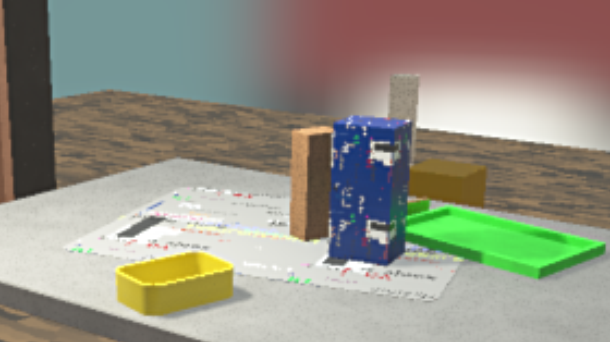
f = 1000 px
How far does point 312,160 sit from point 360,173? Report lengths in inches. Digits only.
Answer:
3.5
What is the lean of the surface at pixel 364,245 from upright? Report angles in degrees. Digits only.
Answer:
0
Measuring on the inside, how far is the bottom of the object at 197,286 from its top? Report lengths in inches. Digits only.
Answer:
1.1
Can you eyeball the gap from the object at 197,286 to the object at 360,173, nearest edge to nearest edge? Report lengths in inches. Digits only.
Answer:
6.1
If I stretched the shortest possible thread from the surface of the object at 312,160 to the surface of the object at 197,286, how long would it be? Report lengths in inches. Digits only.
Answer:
7.0
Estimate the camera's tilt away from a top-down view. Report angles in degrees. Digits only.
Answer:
77
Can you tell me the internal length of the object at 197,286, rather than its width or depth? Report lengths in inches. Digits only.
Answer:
4.0
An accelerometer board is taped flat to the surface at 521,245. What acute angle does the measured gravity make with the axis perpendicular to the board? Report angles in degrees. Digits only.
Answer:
0
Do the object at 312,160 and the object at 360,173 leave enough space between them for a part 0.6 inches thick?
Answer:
yes
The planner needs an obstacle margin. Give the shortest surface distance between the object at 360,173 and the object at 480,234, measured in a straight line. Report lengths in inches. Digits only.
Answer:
1.4
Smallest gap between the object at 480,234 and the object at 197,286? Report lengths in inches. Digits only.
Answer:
10.5
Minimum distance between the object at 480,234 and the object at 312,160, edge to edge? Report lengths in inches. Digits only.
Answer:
2.0
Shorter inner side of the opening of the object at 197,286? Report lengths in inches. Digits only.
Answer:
2.6
